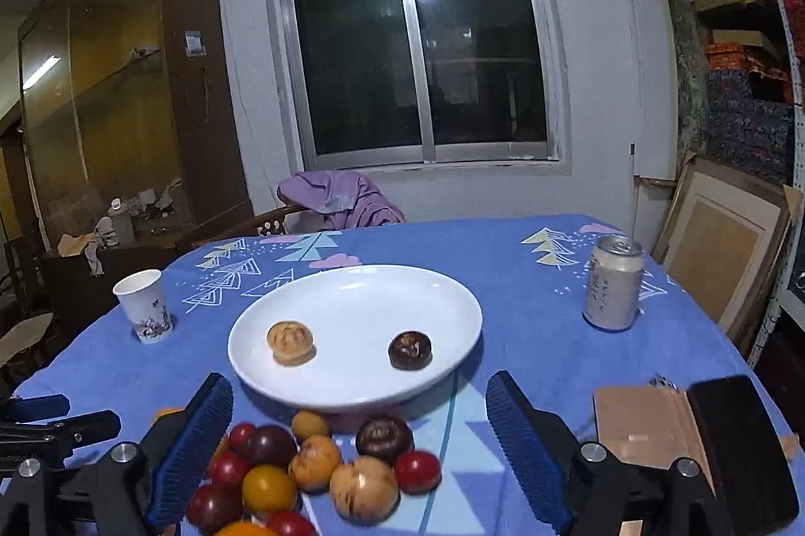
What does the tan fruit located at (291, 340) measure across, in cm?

about 4.3 centimeters

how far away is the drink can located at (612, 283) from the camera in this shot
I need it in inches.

about 12.3 inches

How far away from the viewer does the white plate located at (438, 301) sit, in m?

about 0.420 meters

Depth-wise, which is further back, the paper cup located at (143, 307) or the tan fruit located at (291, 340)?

the paper cup

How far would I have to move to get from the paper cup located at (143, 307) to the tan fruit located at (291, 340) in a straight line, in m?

about 0.224 meters

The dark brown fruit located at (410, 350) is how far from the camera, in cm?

about 32.4 centimeters

